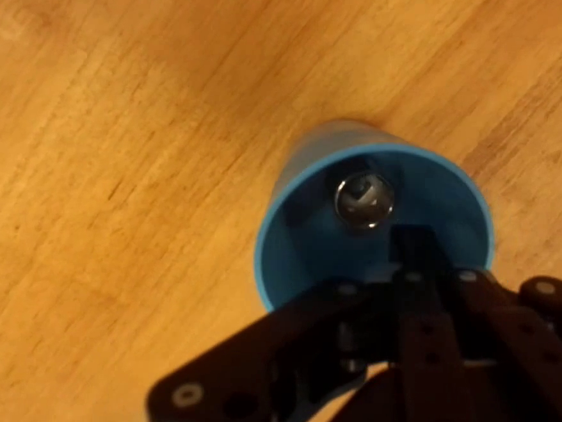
- What width must the gripper clear to close on the silver block? [centimetres] Tell me briefly.
- It's about 2.7 cm across.
